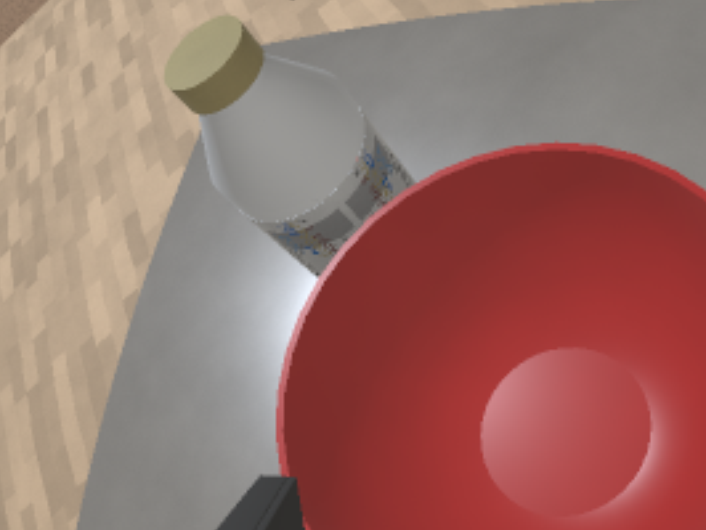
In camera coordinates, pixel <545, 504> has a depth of 0.252 m.
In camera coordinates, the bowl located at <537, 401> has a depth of 0.271 m.
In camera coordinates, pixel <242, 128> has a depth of 0.236 m.
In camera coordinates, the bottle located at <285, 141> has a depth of 0.239 m.
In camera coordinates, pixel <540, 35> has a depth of 0.362 m.
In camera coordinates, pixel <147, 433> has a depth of 0.367 m.
